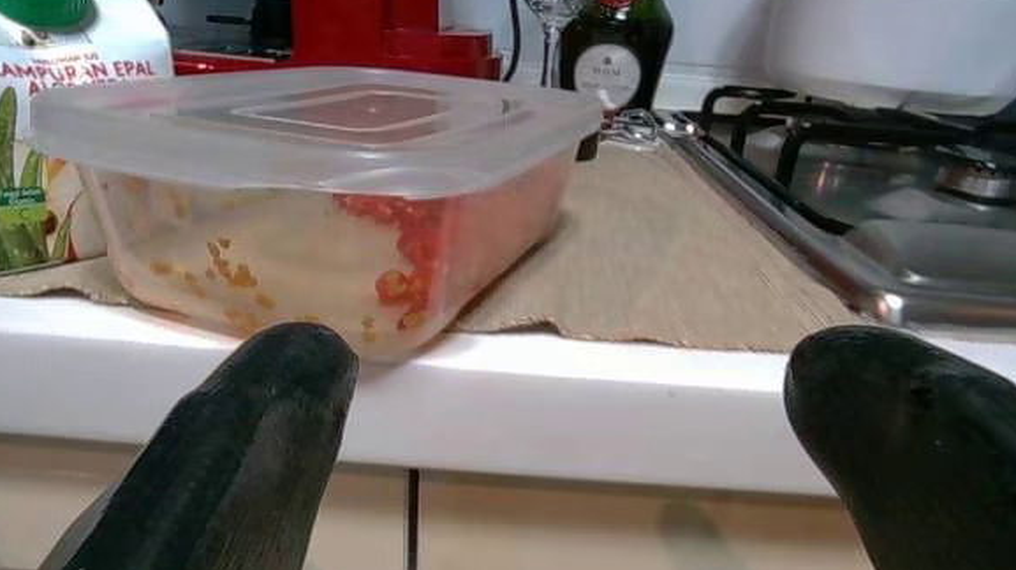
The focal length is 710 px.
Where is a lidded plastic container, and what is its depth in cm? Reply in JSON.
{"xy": [324, 190], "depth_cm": 16.5}
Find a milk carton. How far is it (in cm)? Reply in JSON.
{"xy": [32, 87], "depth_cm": 20.7}
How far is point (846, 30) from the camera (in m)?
0.504
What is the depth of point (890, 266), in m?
0.267
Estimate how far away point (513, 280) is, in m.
0.253
